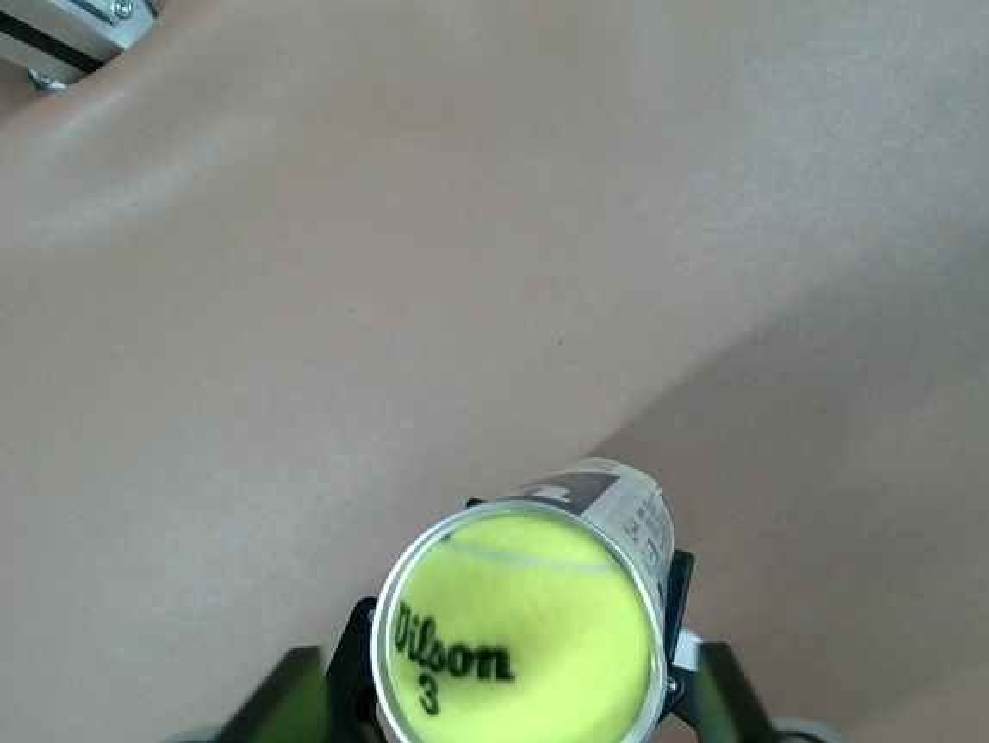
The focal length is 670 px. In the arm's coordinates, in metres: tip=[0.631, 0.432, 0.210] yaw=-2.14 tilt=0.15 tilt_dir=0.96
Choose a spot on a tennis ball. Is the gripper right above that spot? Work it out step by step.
Tennis ball: at (517, 666)
Spot straight below the gripper: (511, 659)
Offset right in the picture ≈ 0.003 m
Offset up in the picture ≈ 0.001 m
Picture right, in the arm's axes = (cos(yaw), sin(yaw)) = (cos(-2.14), sin(-2.14)) = (-0.539, -0.842)
Picture up, in the arm's axes = (-sin(yaw), cos(yaw)) = (0.842, -0.539)
Move = offset right * picture right + offset up * picture up = 0.003 * (-0.539, -0.842) + 0.001 * (0.842, -0.539) = (-0.001, -0.003) m
New position = tip + move = (0.631, 0.432) + (-0.001, -0.003) = (0.630, 0.429) m
Distance to move = sqrt((-0.001)^2 + (-0.003)^2) = 0.003 m
Lined up (within 0.02 m)? 0.003 < 0.02, so yes
